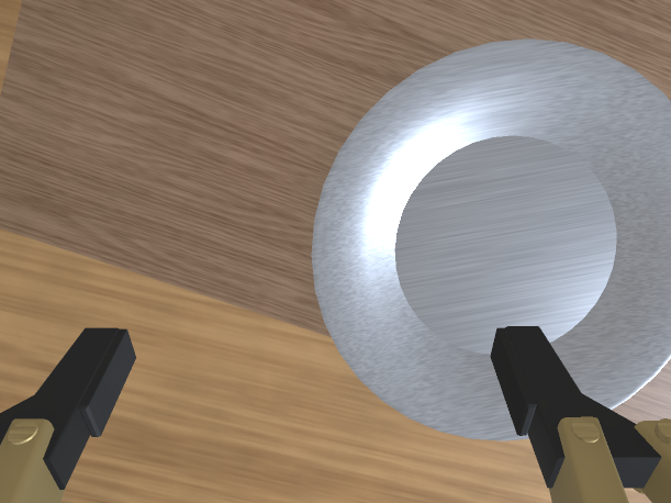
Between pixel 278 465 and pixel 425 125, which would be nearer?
pixel 425 125

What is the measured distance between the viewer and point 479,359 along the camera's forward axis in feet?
1.095

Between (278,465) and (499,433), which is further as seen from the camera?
(278,465)

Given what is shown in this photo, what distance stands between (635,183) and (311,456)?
0.915 feet

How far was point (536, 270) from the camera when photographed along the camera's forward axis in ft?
1.063

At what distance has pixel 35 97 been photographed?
30.4cm

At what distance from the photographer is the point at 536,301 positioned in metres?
0.328

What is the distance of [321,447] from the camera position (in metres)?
0.353

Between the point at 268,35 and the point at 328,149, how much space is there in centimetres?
7.6

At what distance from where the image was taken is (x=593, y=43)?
11.88 inches

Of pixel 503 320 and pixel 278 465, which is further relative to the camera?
pixel 278 465

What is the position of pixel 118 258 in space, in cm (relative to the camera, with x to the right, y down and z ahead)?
(-14.0, 0.5, 32.4)

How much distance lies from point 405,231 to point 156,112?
171 millimetres

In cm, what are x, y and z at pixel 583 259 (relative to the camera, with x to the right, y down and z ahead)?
(16.1, 0.5, 32.3)

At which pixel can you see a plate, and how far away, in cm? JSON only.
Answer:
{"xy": [507, 231], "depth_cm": 31.9}

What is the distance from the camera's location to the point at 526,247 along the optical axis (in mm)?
321

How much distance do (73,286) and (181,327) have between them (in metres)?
0.075

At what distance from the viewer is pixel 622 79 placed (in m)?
0.287
